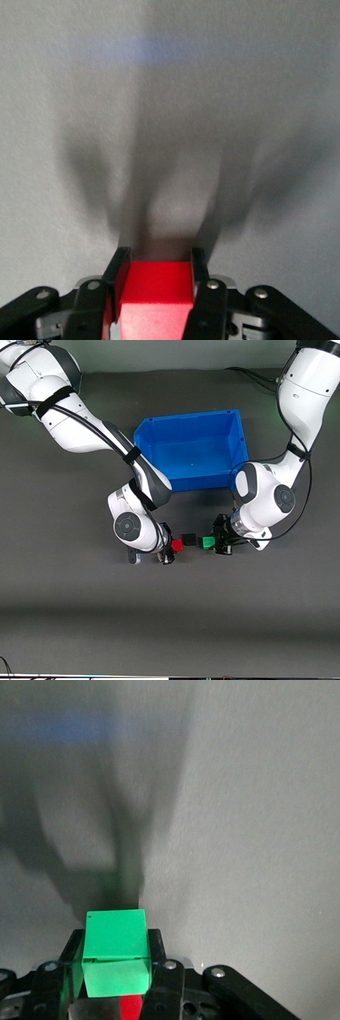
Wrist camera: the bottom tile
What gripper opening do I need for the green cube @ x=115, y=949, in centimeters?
roughly 3.4 cm
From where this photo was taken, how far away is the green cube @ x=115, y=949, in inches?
roughly 5.5 in
